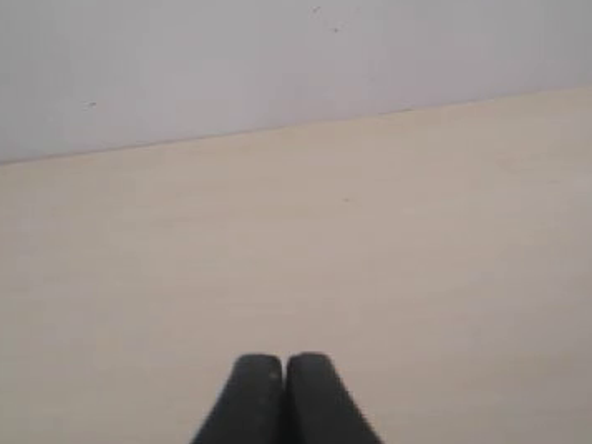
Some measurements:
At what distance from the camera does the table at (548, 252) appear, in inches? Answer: 19.3 in.
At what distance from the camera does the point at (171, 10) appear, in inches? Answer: 24.5 in.
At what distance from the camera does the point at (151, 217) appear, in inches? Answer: 22.7 in.
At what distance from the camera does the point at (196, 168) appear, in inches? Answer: 25.2 in.
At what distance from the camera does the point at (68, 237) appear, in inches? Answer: 22.3 in.
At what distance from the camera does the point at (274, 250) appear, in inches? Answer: 20.6 in.
